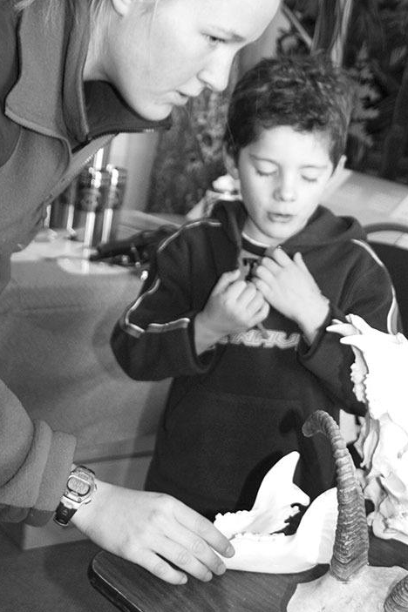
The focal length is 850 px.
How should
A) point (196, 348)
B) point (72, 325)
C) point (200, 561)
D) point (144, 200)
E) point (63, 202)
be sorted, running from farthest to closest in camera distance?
point (144, 200)
point (63, 202)
point (72, 325)
point (196, 348)
point (200, 561)

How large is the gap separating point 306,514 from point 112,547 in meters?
0.24

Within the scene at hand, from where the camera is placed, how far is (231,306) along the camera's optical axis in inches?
53.0

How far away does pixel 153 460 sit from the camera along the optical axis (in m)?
1.59

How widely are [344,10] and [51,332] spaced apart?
1647 mm

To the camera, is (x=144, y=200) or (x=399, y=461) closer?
(x=399, y=461)

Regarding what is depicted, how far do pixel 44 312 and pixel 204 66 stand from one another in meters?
1.47

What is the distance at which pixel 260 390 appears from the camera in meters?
1.51

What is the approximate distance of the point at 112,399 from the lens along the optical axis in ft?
8.50

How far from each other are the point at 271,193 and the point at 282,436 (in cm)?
43

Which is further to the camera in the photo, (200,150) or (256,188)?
(200,150)

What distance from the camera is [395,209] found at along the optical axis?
292 centimetres

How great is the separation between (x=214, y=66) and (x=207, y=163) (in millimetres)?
2311

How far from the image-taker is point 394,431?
1.02 meters

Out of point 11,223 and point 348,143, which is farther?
point 348,143

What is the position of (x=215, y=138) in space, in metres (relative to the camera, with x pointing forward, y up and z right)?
(3.32, 0.65, 0.05)

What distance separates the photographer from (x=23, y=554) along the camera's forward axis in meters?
2.54

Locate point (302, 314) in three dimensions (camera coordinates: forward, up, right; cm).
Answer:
(138, -1, 16)

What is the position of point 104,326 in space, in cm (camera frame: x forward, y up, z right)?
(254, -6, -30)

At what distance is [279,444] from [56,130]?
0.71 metres

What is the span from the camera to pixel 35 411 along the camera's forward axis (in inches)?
97.4

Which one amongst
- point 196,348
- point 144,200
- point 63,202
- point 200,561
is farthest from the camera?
point 144,200

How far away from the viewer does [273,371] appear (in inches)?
59.6
